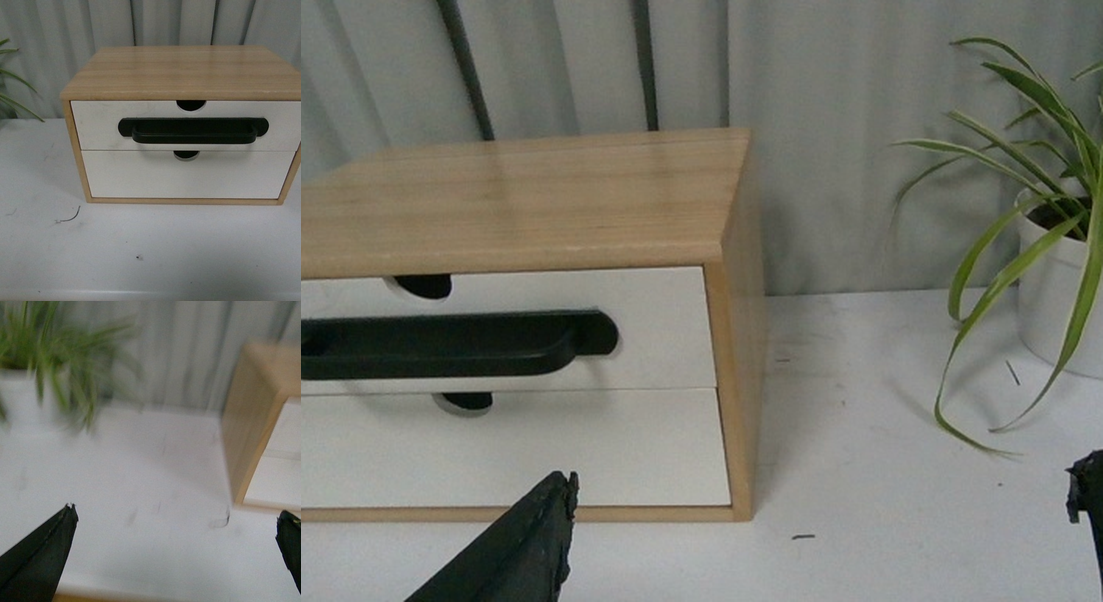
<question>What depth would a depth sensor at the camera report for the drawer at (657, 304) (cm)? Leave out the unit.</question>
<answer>33.3</answer>
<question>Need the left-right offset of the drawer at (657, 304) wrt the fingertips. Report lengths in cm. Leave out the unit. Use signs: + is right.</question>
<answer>-5.9</answer>
